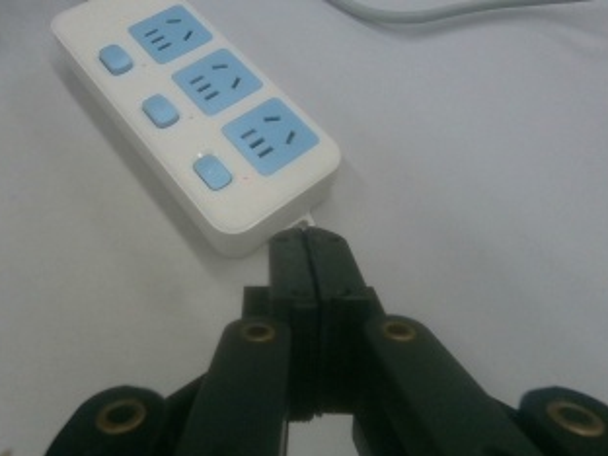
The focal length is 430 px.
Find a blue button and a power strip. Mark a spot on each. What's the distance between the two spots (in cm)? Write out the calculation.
Blue button: pixel (211, 170), depth ≈ 18.7 cm
Power strip: pixel (242, 158), depth ≈ 19.0 cm
Difference in the image plane ≈ 1.5 cm
Depth difference = 19.0 - 18.7 = 0.3 cm
Total distance = sqrt(difference in the image plane^2 + depth difference^2) = sqrt(1.5^2 + 0.3^2) = 1.5 cm
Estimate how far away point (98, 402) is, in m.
0.060
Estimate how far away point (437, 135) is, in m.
0.237
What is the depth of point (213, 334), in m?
0.186
